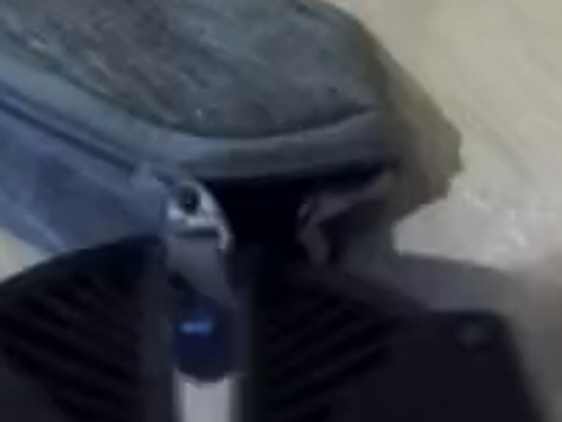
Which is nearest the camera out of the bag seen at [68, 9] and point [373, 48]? The bag seen at [68, 9]
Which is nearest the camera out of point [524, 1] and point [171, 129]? Point [171, 129]
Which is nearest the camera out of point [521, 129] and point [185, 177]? Point [185, 177]
